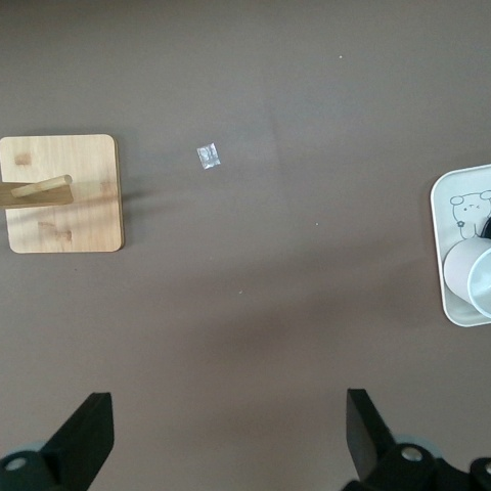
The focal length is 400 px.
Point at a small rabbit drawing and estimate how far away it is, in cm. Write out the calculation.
Pixel: (472, 211)
Edge pixels: (471, 193), (479, 234)
Apparent size = √((479 − 471)² + (234 − 193)²) = 42 px
True size ≈ 5.8 cm
Depth = focal length × true size / apparent size = 400 × 5.8 / 42 = 55.2 cm
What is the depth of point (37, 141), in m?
0.530
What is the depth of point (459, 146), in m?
0.527
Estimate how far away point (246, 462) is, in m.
0.603
